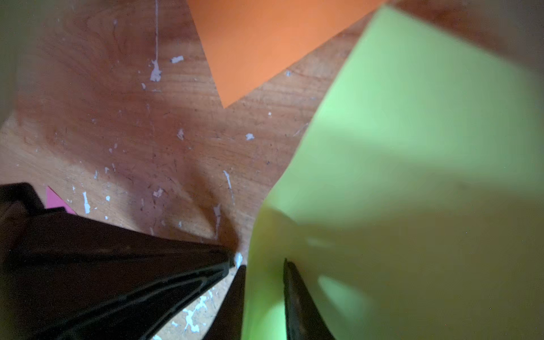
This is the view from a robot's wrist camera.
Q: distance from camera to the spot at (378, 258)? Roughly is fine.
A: 3 in
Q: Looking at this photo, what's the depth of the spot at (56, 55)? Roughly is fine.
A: 7 in
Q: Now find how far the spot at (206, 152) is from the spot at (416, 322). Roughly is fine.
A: 5 in
